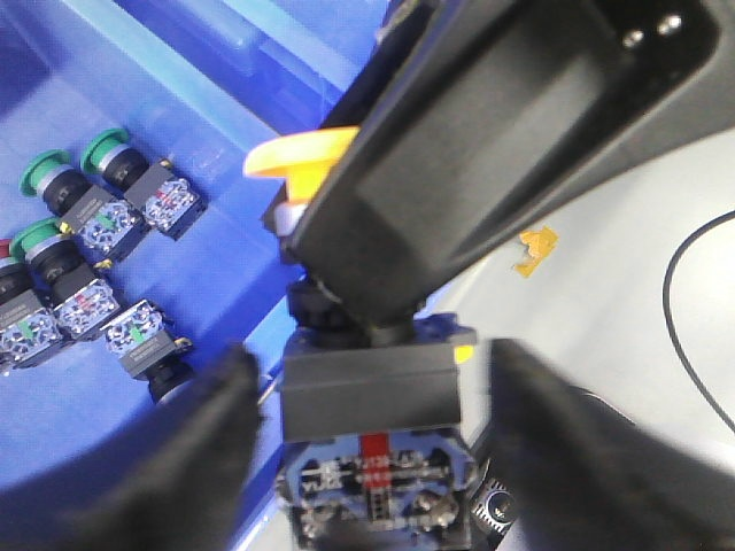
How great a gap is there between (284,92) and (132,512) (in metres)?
0.277

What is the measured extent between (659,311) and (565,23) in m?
1.274

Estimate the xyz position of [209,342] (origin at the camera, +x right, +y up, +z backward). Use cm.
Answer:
(-10.7, -6.2, -37.9)

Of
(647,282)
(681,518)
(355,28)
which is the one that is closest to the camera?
(681,518)

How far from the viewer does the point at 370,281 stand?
97 millimetres

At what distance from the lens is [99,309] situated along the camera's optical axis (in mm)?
351

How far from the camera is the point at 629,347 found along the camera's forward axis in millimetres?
1175

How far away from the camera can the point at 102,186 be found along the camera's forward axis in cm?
38.4

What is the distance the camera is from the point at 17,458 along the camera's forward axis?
352mm

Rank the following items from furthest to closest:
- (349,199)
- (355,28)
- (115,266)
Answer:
(355,28)
(115,266)
(349,199)

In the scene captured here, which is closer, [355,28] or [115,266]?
[115,266]

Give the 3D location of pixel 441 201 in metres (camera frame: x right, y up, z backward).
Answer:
(0.011, 0.007, -0.086)

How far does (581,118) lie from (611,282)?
1244 mm

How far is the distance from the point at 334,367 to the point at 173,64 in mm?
202

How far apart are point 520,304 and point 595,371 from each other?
0.644 ft

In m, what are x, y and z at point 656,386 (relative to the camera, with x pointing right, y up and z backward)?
(0.581, -0.275, -1.145)

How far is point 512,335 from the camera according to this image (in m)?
1.188

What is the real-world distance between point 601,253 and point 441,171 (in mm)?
1267

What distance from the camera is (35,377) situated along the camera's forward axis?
14.40 inches

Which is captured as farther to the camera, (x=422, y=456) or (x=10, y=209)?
(x=10, y=209)

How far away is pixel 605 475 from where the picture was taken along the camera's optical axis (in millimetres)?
73

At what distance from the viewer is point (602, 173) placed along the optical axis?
85 mm

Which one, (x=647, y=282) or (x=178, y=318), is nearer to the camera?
(x=178, y=318)
